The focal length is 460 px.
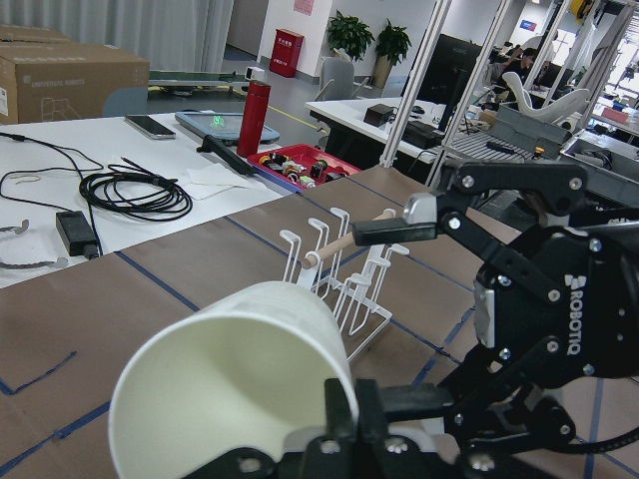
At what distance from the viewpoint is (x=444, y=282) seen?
36.47 inches

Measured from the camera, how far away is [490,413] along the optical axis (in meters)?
0.217

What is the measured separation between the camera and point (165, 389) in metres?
0.176

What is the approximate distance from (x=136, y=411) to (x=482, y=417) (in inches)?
6.03

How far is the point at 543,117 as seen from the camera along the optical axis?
2.291m

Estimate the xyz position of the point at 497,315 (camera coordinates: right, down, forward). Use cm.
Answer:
(7.9, 3.3, 20.7)

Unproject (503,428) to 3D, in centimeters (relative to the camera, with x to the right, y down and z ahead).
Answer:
(8.6, 8.9, 21.9)

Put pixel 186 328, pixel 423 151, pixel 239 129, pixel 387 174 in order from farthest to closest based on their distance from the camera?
pixel 423 151 → pixel 239 129 → pixel 387 174 → pixel 186 328

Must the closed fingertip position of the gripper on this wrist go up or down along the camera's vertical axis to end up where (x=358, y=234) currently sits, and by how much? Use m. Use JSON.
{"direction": "up", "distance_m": 0.061}

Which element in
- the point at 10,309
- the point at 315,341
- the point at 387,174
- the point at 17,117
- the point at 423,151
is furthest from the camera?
the point at 17,117

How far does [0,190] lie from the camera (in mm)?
910

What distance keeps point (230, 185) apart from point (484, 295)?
1.063 meters

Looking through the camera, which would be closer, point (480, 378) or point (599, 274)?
point (599, 274)

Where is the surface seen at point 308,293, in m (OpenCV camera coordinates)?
(-0.006, 0.024, 0.212)

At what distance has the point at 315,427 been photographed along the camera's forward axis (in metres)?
0.202

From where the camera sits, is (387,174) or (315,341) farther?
(387,174)

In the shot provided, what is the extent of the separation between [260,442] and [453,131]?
188.1 cm

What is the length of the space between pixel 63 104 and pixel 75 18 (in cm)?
110.0

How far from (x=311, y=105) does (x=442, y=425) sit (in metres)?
2.170

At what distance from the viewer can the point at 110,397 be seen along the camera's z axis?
0.503 m

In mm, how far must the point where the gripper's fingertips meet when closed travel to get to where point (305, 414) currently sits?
58

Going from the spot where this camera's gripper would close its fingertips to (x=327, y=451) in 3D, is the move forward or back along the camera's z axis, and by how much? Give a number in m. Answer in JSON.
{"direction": "back", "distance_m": 0.049}

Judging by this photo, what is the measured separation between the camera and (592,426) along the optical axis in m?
0.680

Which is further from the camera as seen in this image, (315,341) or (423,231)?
(423,231)

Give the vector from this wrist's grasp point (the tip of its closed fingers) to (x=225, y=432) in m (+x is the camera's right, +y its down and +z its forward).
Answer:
(-0.053, 0.022, 0.033)

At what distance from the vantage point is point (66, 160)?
1.087m

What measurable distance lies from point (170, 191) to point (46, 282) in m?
0.493
